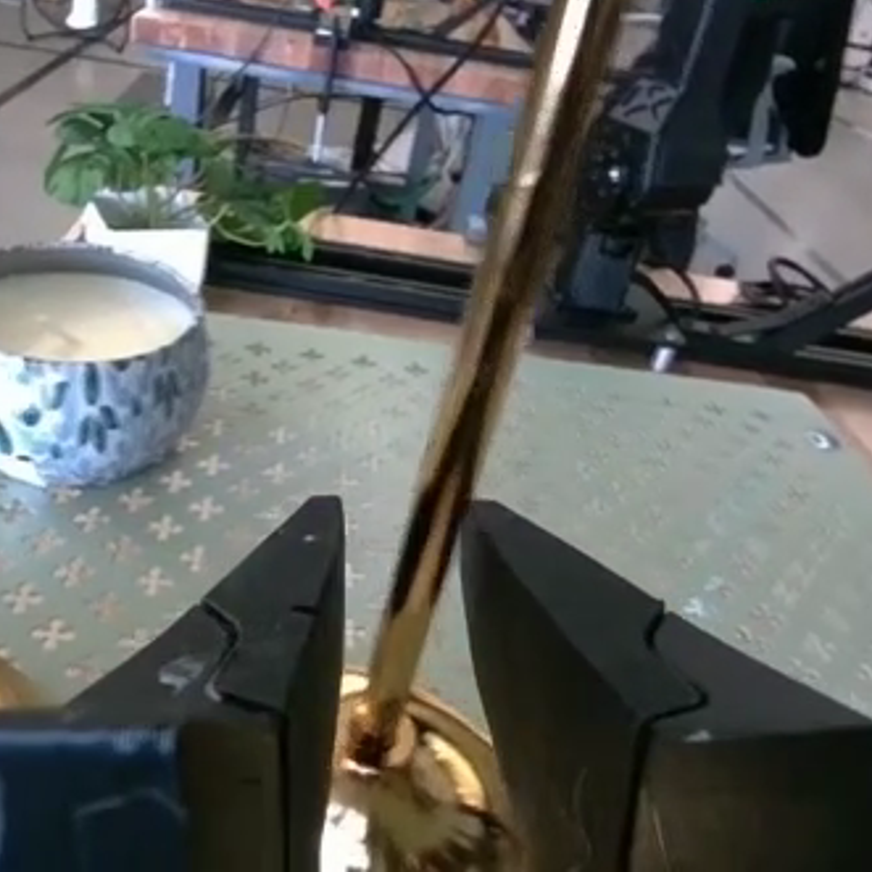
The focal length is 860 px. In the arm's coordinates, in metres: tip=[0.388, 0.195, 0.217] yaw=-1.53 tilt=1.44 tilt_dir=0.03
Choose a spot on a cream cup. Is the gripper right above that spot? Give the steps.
Cream cup: pixel (67, 359)
Going straight down, the gripper lands at: (379, 725)
Offset right in the image: about -0.066 m
Offset up in the image: about 0.080 m
Image right, in the arm's axes = (cos(yaw), sin(yaw)) = (cos(-1.53), sin(-1.53)) = (0.041, -0.999)
Image up, in the arm's axes = (-sin(yaw), cos(yaw)) = (0.999, 0.041)
Move = offset right * image right + offset up * image up = -0.066 * (0.041, -0.999) + 0.080 * (0.999, 0.041) = (0.077, 0.069) m
Goal = tip + move = (0.388, 0.195) + (0.077, 0.069) = (0.465, 0.264) m
Distance to move = sqrt(0.077^2 + 0.069^2) = 0.103 m
Lined up (within 0.02 m)? 0.103 >= 0.02, so no
